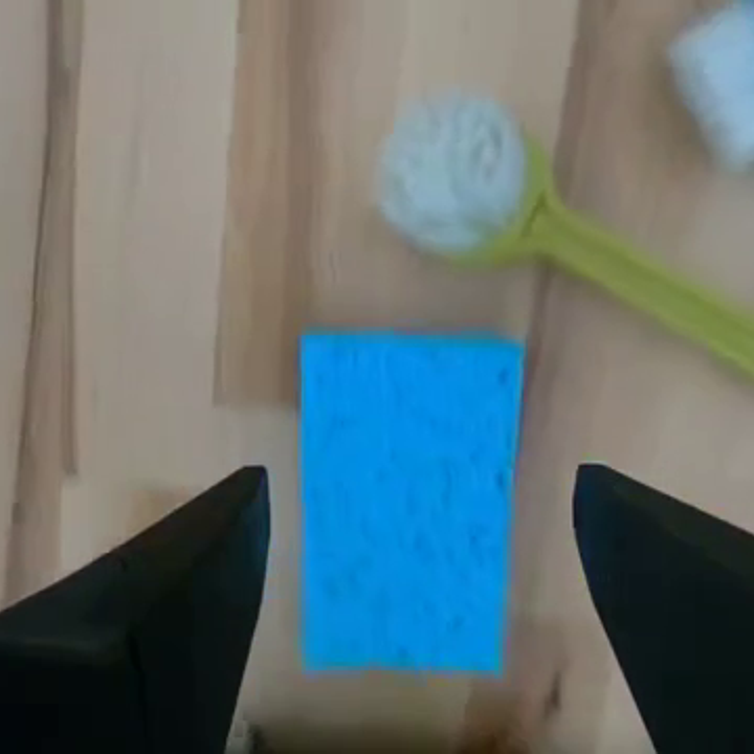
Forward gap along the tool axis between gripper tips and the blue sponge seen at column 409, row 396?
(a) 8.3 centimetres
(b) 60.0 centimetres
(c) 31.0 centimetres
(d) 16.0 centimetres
a
